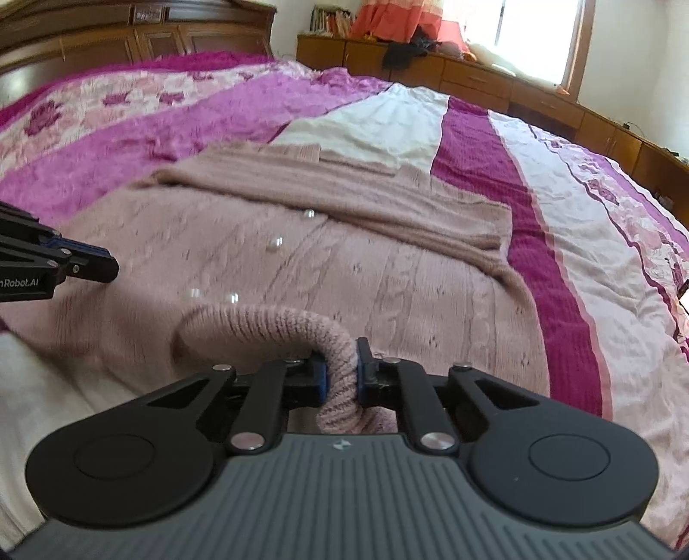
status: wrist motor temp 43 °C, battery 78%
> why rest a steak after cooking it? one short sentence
Resting lets the juices redistribute so less runs out when you cut it.
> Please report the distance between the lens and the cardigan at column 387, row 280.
I'd estimate 25.5 cm.
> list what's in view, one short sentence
A bed with a striped cover, a knit garment, a wooden headboard, wooden cabinets, books, a window, a reddish curtain and black grippers.
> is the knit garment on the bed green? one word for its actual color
Pink.
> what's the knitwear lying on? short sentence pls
It's lying on the bed, on top of the striped bedspread.
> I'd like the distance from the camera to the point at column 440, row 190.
44.5 cm or so.
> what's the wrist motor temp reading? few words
43 °C
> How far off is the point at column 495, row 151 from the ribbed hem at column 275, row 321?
73.8 cm or so.
